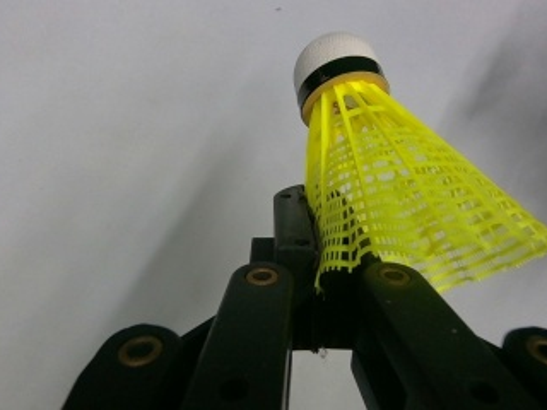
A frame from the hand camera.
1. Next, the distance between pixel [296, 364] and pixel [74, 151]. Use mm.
approx. 172 mm
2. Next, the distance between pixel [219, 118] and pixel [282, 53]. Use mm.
approx. 62 mm
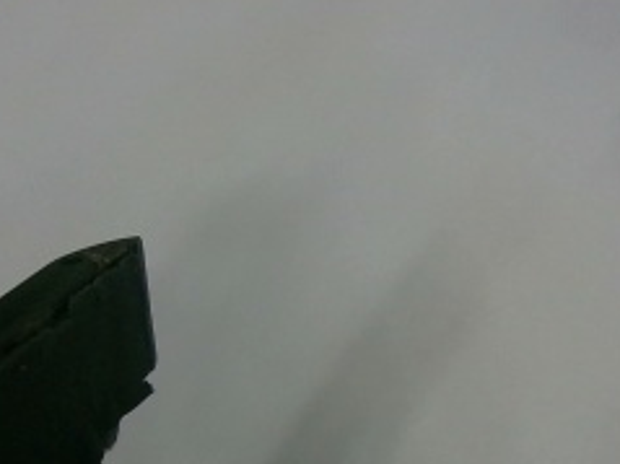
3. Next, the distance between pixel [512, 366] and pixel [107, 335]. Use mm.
approx. 193 mm
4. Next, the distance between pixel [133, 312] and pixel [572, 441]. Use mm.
approx. 200 mm
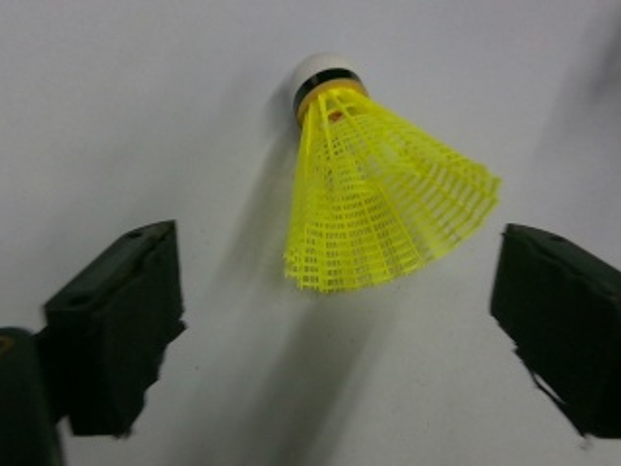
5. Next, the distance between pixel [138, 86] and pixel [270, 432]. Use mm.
approx. 132 mm
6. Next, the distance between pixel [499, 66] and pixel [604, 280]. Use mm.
approx. 144 mm
